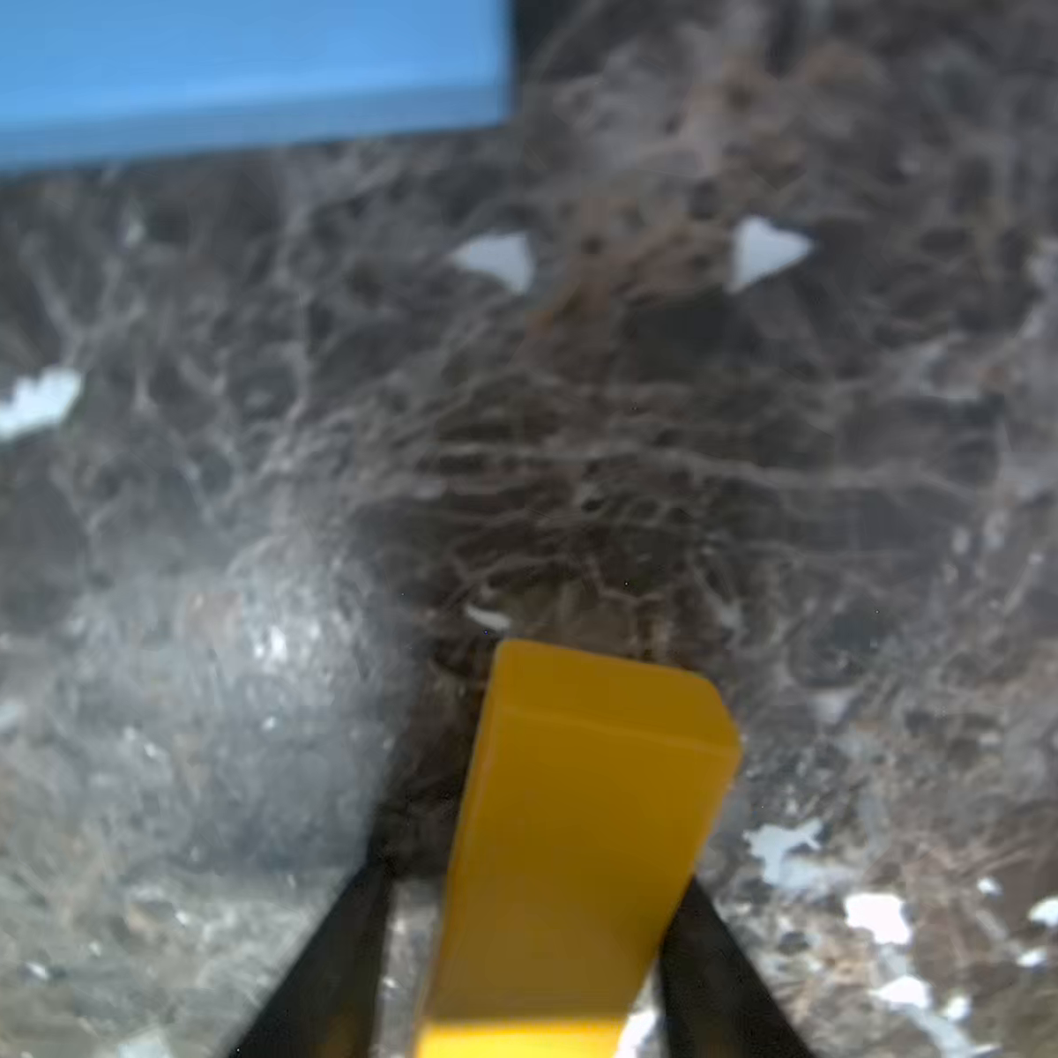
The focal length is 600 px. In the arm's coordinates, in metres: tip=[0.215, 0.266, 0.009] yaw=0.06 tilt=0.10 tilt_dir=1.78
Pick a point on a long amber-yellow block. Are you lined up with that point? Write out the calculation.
Long amber-yellow block: pixel (574, 865)
Spot straight below the gripper: (520, 878)
Gap right in the picture ≈ 0.006 m
Gap up in the picture ≈ 0.024 m
Picture right, in the arm's axes = (cos(yaw), sin(yaw)) = (cos(0.06), sin(0.06)) = (0.998, 0.060)
Picture up, in the arm's axes = (-sin(yaw), cos(yaw)) = (-0.060, 0.998)
Move = gap right · picture right + gap up · picture up = 0.006 · (0.998, 0.060) + 0.024 · (-0.060, 0.998) = (0.005, 0.024) m
Goal = tip + move = (0.215, 0.266) + (0.005, 0.024) = (0.220, 0.290) m
Distance to move = √(0.005² + 0.024²) = 0.025 m
Lined up (within 0.02 m)? 0.025 ≥ 0.02, so no
